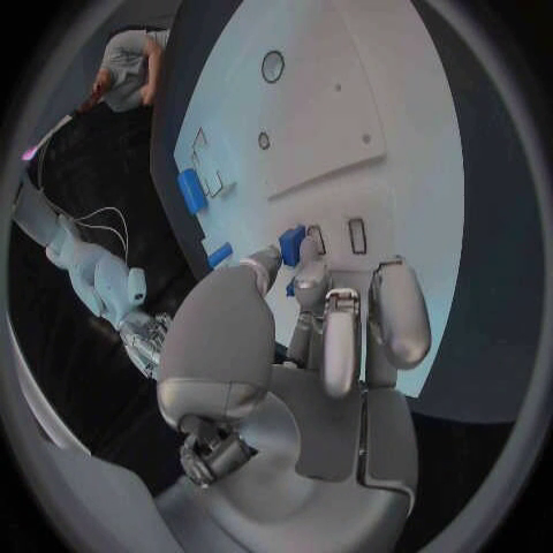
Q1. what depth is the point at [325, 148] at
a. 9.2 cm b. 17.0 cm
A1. a

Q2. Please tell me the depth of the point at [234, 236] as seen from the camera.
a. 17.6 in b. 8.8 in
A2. b

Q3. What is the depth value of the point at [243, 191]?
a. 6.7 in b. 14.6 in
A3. a

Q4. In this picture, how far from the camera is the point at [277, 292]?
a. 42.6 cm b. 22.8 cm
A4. b

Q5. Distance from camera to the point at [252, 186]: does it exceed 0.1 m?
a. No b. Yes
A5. b

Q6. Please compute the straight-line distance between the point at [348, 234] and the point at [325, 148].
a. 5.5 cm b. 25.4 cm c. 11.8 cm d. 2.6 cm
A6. a

